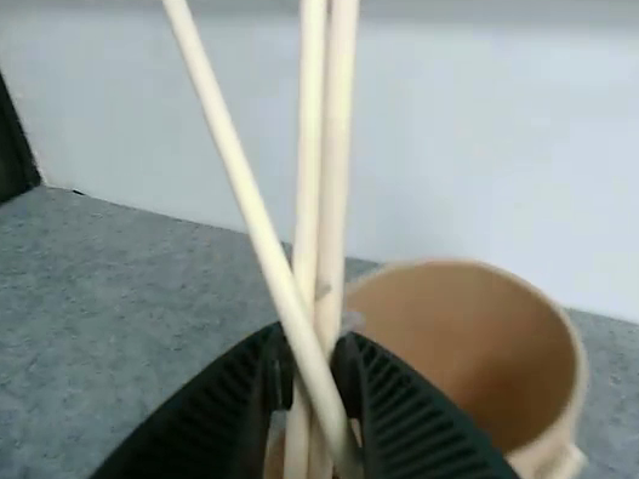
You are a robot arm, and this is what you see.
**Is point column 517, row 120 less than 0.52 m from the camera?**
Yes

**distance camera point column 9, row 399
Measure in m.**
About 0.379 m

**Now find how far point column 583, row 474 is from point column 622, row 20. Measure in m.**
About 0.256 m

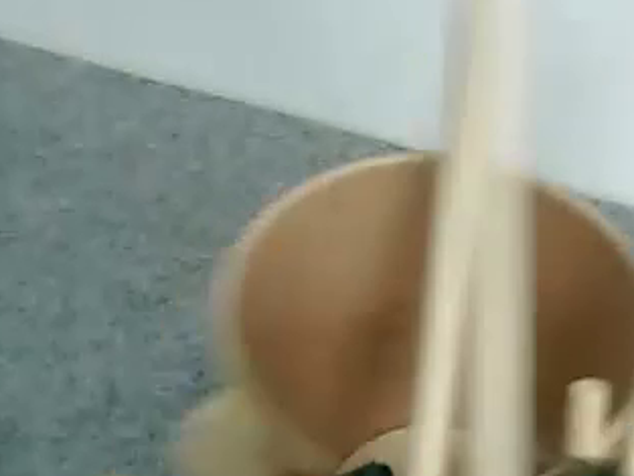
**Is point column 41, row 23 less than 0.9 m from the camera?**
Yes

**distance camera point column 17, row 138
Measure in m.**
About 0.545 m

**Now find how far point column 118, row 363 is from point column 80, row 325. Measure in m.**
About 0.032 m

